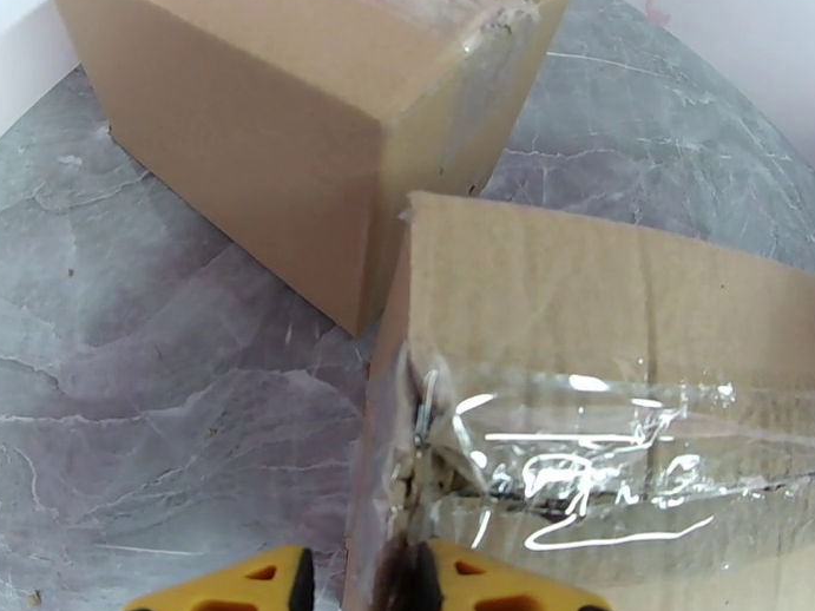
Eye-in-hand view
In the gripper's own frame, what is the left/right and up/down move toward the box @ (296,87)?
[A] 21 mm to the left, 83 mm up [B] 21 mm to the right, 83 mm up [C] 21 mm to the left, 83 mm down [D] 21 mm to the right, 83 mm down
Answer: [A] 21 mm to the left, 83 mm up
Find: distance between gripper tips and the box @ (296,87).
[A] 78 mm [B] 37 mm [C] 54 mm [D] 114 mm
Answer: [D] 114 mm
